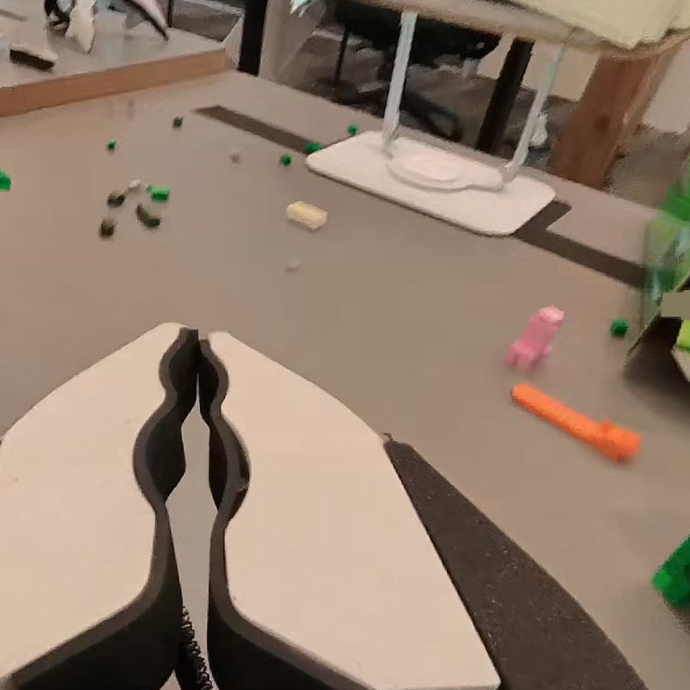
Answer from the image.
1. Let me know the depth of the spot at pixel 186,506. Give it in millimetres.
It's 302 millimetres away.
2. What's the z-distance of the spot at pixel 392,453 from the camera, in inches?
Close to 3.8 inches.
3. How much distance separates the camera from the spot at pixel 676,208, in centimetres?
The depth is 62.5 centimetres.
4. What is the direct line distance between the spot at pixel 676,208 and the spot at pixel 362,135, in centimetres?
That's roughly 33.0 centimetres.
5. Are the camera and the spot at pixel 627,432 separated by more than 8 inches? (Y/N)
Y
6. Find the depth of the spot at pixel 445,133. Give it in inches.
112.6 inches.
